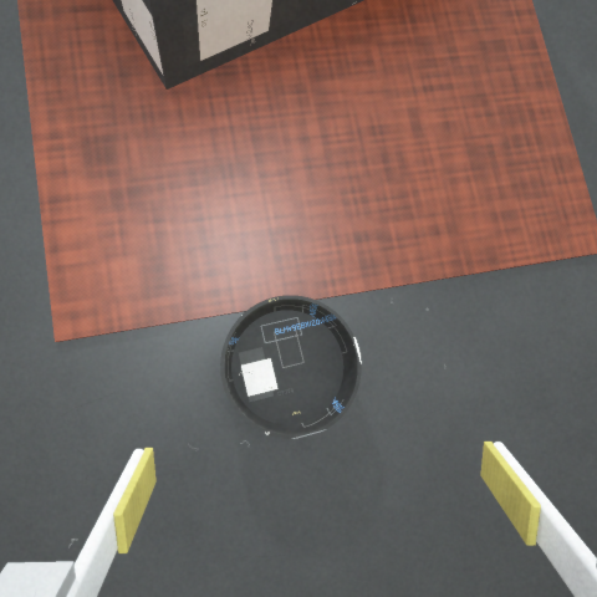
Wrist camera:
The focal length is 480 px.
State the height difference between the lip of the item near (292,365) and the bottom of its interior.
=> 14 mm
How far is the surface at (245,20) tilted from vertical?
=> 0°
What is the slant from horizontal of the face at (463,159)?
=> 0°
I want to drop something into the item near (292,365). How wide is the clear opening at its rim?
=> 66 mm
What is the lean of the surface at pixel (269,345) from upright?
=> 90°
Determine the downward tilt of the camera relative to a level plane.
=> 77°
